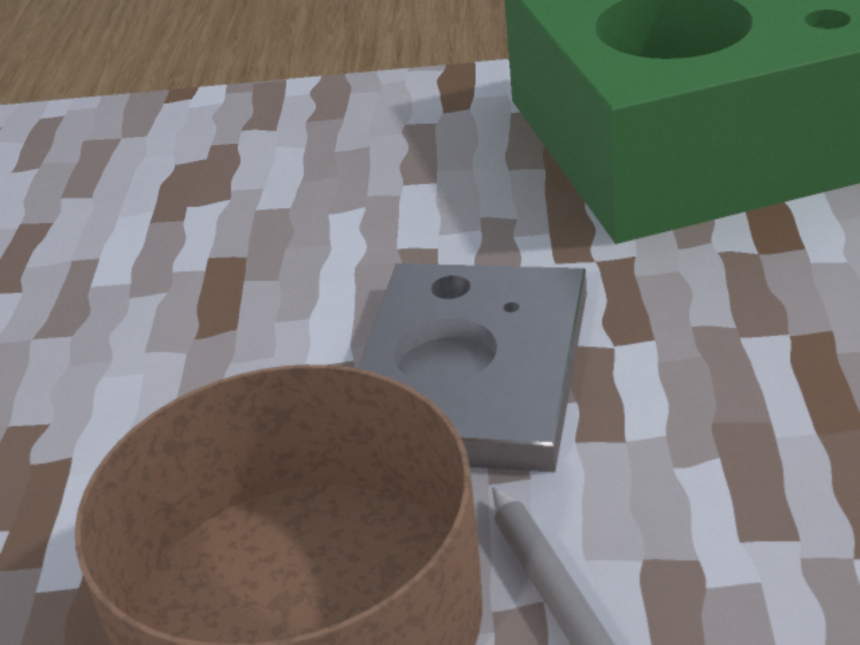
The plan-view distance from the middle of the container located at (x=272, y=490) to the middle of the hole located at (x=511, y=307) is 103 millimeters.
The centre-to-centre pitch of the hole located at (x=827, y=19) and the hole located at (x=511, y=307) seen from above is 123 millimeters.
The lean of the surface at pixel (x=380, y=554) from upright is 90 degrees.
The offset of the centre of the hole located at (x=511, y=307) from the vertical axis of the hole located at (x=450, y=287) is 19 millimeters.
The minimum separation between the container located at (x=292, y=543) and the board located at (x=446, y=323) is 9 millimeters.
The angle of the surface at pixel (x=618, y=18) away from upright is 0 degrees.
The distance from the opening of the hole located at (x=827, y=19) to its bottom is 5 millimeters.
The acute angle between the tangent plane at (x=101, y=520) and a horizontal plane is 90 degrees.
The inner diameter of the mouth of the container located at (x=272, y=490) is 75 millimeters.
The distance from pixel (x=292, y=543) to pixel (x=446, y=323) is 78 millimeters.
